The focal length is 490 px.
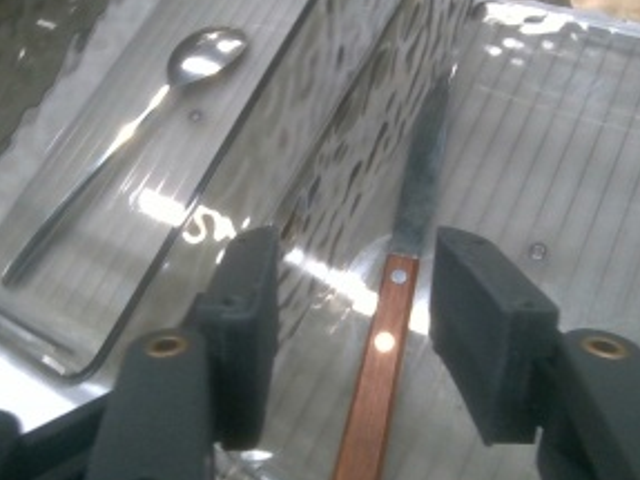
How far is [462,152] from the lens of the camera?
0.226m

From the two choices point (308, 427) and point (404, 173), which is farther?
point (404, 173)

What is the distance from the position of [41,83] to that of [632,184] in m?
0.296

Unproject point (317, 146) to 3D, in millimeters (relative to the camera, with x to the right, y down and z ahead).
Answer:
(-1, -29, 150)

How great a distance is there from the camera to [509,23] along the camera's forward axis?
0.249m

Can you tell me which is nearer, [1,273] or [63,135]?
[1,273]

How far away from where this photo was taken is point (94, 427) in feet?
0.214

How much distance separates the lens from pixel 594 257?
198 millimetres

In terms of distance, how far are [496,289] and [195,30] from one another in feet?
0.881

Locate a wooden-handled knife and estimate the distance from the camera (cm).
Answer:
(393, 289), 19.8 cm

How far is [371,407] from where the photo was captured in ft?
0.610

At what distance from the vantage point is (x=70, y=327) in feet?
0.745

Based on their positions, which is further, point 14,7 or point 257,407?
point 14,7

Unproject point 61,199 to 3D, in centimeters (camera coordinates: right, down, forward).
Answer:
(-13.8, -2.1, 25.5)

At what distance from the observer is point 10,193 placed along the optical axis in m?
0.263

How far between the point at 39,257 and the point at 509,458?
0.233m

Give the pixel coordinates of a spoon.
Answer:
(130, 132)

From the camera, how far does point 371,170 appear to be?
0.204 metres

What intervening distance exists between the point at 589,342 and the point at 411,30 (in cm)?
15.0
